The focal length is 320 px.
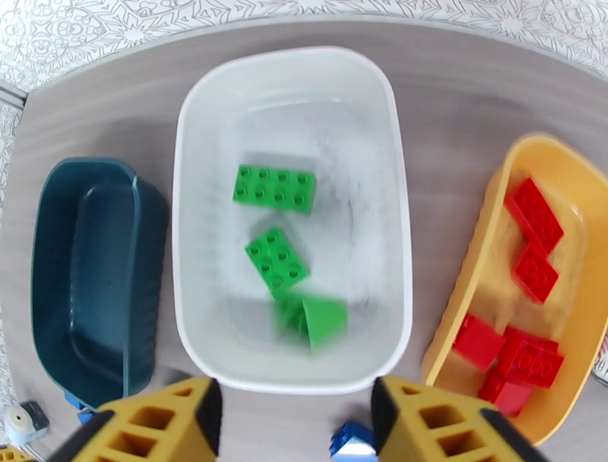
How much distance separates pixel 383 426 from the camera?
0.252ft

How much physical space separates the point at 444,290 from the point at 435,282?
0.011 metres

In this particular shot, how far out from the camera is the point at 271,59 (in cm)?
21.8

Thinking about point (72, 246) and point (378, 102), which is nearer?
point (378, 102)

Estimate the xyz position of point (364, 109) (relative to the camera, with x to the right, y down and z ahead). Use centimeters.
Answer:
(5.2, -10.4, 24.9)

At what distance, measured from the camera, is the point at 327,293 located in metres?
0.258

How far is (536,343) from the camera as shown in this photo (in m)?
0.195

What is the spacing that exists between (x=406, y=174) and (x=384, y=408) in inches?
8.46

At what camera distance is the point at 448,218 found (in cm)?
24.9

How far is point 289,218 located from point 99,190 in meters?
0.223

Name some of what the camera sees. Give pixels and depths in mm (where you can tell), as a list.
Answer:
- yellow tub (524, 160)
- white tub (197, 137): 239 mm
- blurred green brick (316, 318): 239 mm

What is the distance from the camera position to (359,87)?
232 mm

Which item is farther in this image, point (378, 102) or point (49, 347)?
point (49, 347)

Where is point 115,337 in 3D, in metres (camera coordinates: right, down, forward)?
(-0.205, 0.113, 0.292)

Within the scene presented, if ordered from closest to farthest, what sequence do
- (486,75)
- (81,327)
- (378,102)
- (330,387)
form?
(330,387) < (378,102) < (486,75) < (81,327)

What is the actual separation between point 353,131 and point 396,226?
0.098 meters

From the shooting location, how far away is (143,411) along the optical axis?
0.065m

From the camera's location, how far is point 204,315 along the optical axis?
23.5 cm
